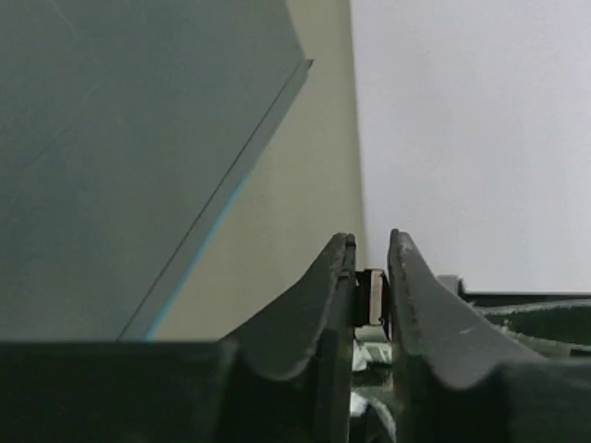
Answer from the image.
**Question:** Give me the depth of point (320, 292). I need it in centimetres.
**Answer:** 10.3 centimetres

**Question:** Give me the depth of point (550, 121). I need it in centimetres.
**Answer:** 70.5 centimetres

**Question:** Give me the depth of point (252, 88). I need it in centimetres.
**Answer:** 44.7 centimetres

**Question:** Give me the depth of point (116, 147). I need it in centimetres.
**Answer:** 31.8 centimetres

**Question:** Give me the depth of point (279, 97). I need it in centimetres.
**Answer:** 48.7 centimetres

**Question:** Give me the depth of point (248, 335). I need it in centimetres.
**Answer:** 8.6 centimetres

